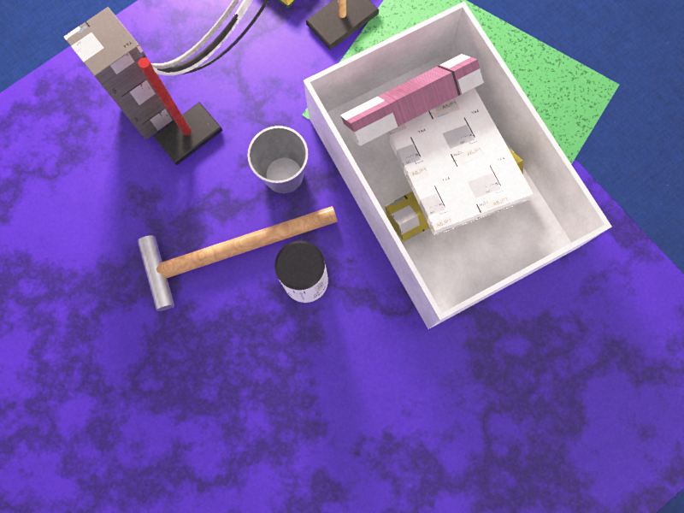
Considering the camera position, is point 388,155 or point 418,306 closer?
point 418,306

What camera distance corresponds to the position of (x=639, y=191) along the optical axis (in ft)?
5.771

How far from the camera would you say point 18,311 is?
910 mm

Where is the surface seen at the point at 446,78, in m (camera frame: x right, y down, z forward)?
(0.144, -0.246, 0.842)

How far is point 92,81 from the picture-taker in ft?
3.249

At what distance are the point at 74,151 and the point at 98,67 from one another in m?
0.235

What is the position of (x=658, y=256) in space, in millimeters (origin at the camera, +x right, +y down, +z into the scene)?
(475, 1, 916)

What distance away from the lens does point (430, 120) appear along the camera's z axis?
2.885ft

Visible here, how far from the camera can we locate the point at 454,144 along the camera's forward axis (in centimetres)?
86.4

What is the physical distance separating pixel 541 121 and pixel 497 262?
212mm

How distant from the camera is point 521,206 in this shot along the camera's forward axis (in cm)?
93.1

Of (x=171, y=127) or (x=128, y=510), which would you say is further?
(x=171, y=127)

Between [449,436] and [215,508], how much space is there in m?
0.341

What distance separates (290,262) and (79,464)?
0.422 metres

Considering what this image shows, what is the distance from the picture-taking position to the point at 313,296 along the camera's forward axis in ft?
2.833

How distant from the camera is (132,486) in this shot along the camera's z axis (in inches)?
33.64

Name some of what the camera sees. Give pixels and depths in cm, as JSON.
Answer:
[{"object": "box", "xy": [412, 98], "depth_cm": 84.0}, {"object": "book", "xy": [457, 163], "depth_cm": 85.3}]
